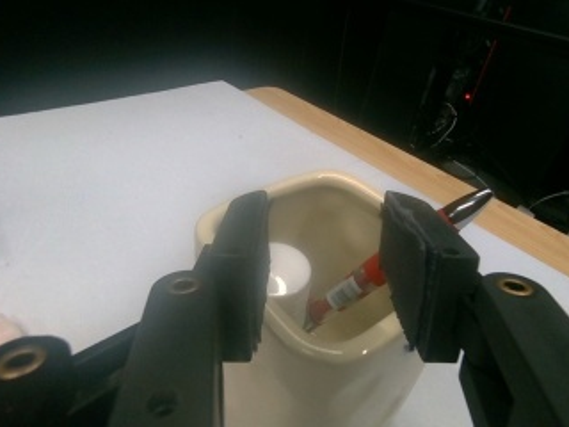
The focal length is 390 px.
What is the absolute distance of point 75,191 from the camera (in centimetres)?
32.9

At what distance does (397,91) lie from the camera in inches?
58.16

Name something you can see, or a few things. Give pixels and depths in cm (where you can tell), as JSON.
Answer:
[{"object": "cup", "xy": [319, 381], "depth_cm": 10.8}, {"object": "pen", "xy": [354, 285]}]

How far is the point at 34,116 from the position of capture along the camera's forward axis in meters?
0.43

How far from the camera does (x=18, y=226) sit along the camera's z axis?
0.944ft

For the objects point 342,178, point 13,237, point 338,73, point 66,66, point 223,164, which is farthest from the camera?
point 338,73

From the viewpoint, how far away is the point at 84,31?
0.76 meters

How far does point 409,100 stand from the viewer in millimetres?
1474

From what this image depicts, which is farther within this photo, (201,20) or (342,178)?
(201,20)

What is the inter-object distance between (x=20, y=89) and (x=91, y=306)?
0.67 meters

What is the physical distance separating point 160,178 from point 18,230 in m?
0.12

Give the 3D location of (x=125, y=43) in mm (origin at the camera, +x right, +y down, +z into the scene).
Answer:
(-340, -364, 831)

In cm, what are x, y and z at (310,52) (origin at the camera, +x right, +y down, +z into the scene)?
(8.7, -53.8, 128.7)

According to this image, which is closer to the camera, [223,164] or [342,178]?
[342,178]

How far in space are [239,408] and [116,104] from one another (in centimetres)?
42.8

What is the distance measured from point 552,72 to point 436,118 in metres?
0.49

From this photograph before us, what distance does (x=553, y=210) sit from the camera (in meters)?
1.52

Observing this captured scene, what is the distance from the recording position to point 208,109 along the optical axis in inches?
19.17
